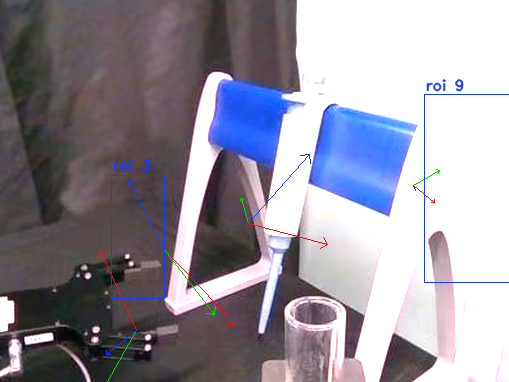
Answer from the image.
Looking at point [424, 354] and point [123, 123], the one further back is point [123, 123].
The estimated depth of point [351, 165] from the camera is 40.1 cm.
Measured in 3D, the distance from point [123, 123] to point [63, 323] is 51.6 cm.
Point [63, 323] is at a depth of 41.1 cm.
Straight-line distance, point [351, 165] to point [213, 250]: 39.1 cm.
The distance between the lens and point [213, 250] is 75.0 cm.
